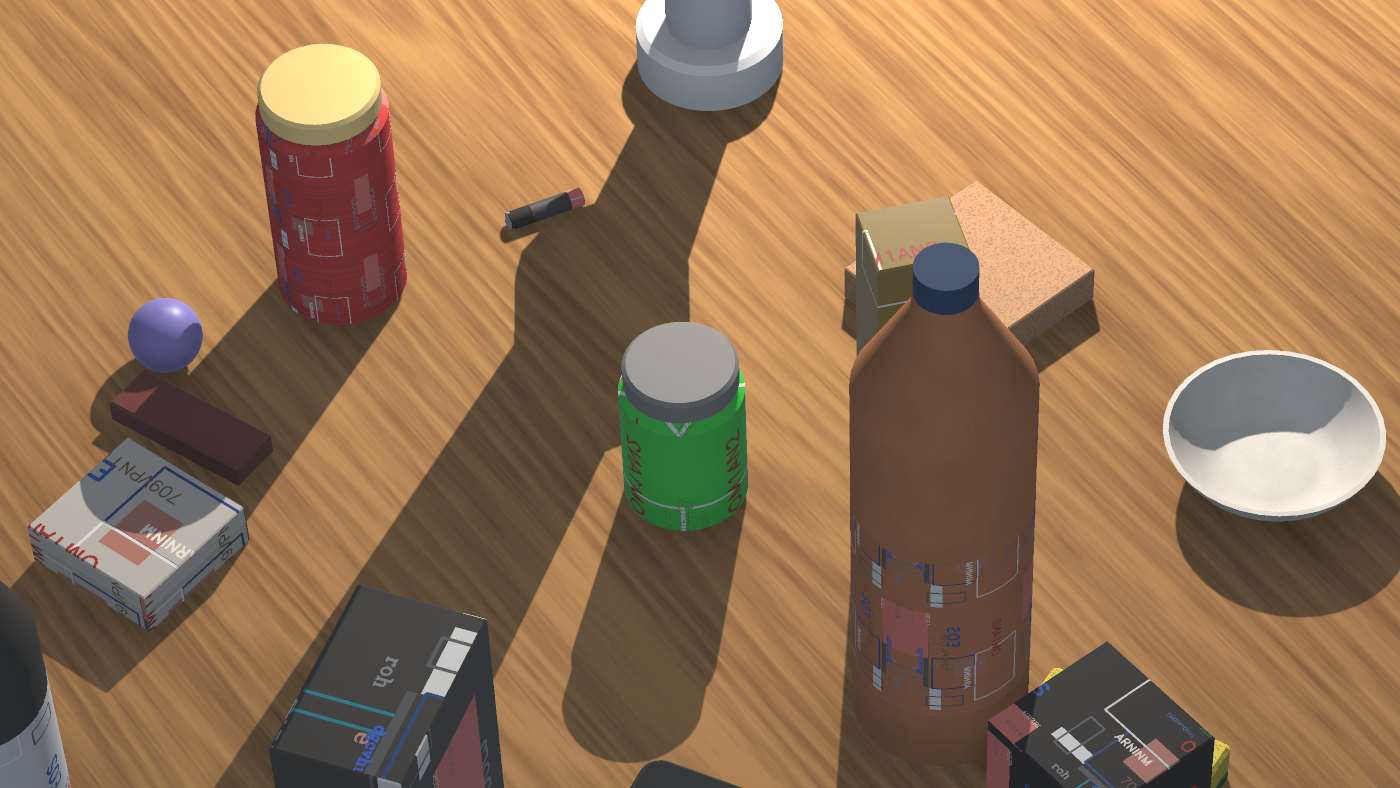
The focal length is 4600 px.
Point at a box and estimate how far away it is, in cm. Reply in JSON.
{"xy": [139, 534], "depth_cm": 235.1}
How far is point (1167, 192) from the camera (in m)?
2.53
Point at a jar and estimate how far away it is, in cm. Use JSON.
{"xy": [331, 184], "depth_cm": 239.6}
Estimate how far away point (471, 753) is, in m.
2.15
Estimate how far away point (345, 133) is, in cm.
237.7
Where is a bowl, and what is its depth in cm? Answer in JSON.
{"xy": [1274, 434], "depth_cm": 240.5}
